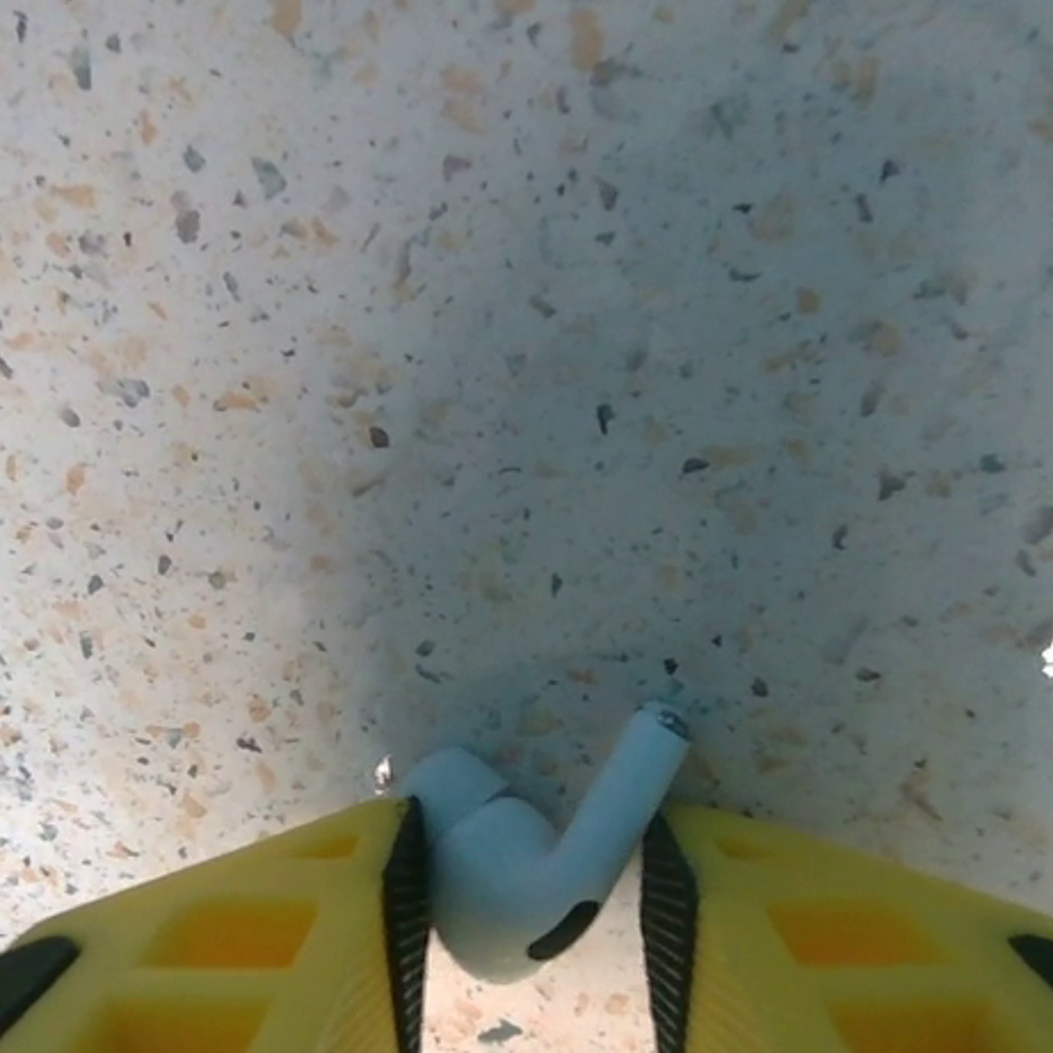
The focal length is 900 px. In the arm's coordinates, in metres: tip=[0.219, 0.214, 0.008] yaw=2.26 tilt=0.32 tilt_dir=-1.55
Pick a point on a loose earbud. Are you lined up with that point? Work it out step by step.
Loose earbud: pixel (517, 866)
Spot straight below the gripper: (537, 846)
Error right in the picture ≈ -0.001 m
Error up in the picture ≈ 0.002 m
Picture right, in the arm's axes = (cos(yaw), sin(yaw)) = (cos(2.26), sin(2.26)) = (-0.636, 0.772)
Picture up, in the arm's axes = (-sin(yaw), cos(yaw)) = (-0.772, -0.636)
Move = error right * picture right + error up * picture up = -0.001 * (-0.636, 0.772) + 0.002 * (-0.772, -0.636) = (-0.001, -0.002) m
New position = tip + move = (0.219, 0.214) + (-0.001, -0.002) = (0.218, 0.212) m
Distance to move = sqrt((-0.001)^2 + (-0.002)^2) = 0.002 m
Lined up (within 0.02 m)? 0.002 < 0.02, so yes
